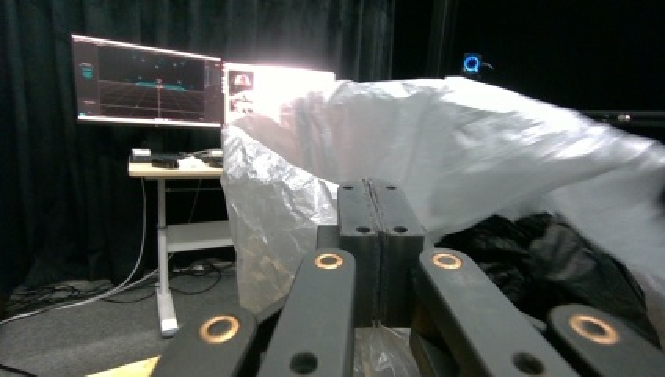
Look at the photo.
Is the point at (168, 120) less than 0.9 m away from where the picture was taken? No
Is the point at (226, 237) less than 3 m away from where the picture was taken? Yes
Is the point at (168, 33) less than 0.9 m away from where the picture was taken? No
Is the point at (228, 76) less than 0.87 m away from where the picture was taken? No
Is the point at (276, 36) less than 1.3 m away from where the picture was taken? No
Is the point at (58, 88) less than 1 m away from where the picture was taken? No
